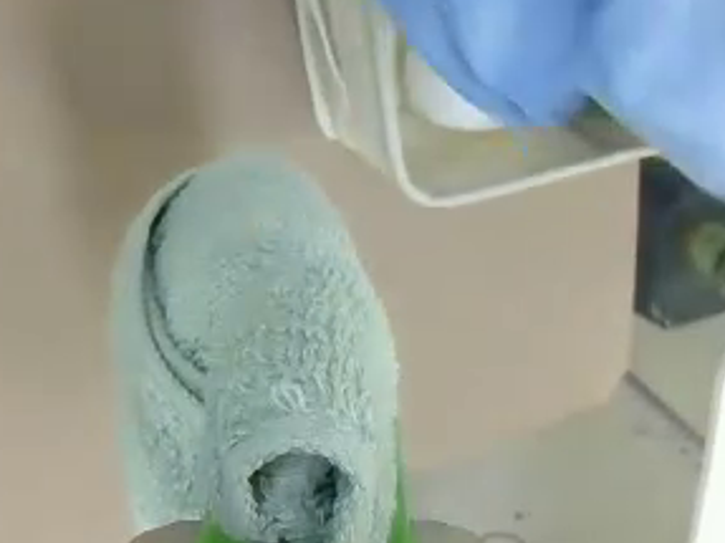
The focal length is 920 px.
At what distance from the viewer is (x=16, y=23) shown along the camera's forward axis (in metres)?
0.50

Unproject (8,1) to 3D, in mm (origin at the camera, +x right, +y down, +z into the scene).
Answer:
(-206, -158, 495)

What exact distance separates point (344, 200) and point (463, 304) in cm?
13.9

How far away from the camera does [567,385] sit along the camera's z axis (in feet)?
2.58

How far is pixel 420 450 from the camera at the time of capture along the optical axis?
76.1 centimetres

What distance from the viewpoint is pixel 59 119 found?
538mm

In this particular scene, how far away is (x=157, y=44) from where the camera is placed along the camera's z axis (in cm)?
53.9

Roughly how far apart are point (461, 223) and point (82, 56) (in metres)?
0.30

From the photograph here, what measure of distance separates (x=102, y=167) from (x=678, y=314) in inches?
46.32

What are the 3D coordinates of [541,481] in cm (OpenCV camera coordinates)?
(45.1, 52.3, 223.0)

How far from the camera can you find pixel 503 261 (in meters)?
0.70

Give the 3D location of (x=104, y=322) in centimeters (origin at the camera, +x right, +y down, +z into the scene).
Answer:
(-17.4, 3.5, 60.8)

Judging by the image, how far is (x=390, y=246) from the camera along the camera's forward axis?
2.165 ft

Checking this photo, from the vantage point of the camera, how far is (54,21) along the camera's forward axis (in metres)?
0.51

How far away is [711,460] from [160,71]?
2.359 feet

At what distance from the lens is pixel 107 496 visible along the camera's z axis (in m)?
0.67
